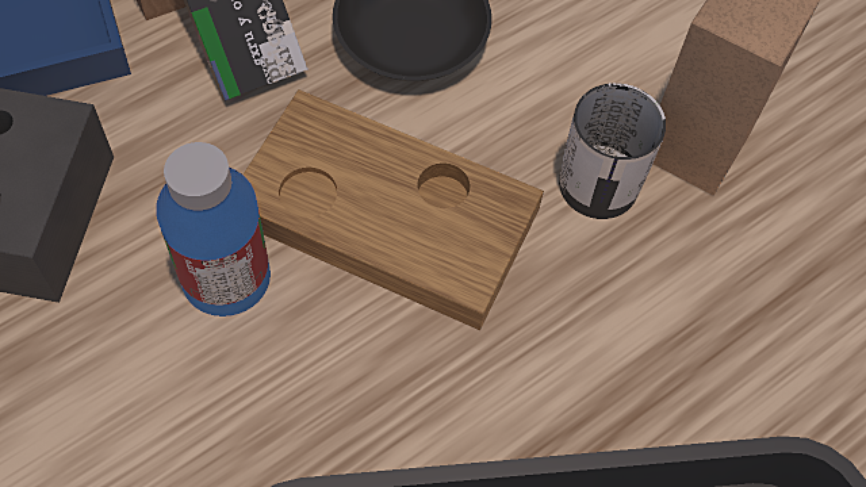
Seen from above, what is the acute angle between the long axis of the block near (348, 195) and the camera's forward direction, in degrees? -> 69
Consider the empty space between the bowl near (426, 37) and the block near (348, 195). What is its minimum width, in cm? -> 3.1
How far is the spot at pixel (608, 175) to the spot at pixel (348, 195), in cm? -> 14.4
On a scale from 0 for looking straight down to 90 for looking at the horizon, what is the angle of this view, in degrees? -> 28
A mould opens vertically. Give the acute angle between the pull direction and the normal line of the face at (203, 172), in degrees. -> 0
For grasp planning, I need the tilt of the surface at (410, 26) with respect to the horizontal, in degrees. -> 0
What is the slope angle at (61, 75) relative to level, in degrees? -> 90
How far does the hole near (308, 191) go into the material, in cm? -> 0.5
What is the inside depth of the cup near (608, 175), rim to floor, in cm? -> 5.9
